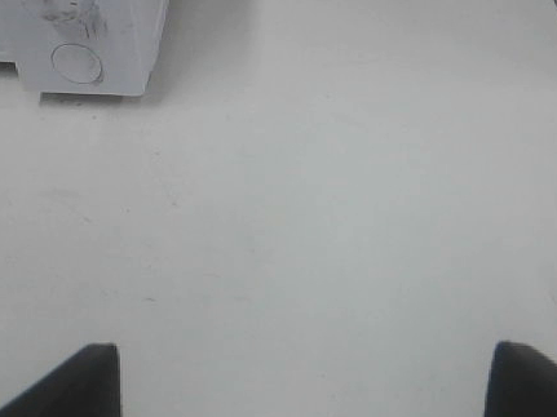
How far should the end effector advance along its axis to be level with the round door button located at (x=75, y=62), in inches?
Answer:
15.5 inches
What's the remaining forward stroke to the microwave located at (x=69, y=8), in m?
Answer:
0.352 meters
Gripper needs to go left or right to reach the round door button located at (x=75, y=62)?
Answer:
left
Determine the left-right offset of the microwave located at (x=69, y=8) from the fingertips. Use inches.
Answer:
5.8 inches left
